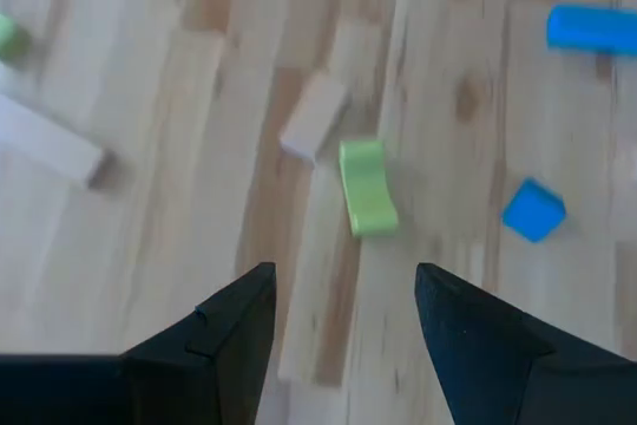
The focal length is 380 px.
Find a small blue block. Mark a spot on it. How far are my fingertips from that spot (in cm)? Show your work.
Where the fingertips would meet: pixel (353, 283), depth ≈ 11.0 cm
Small blue block: pixel (533, 214), depth ≈ 26.7 cm
Forward = object depth - fingertip depth = 26.7 - 11.0 = 15.7 cm
Right of the fingertips ≈ 14.2 cm
Down from the fingertips ≈ -2.1 cm
Total distance = √(forward² + right² + down²) = √(15.7² + 14.2² + (-2.1)²) = 21.3 cm
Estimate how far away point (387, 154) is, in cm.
29.3
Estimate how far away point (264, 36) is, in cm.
31.0
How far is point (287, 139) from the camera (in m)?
0.283
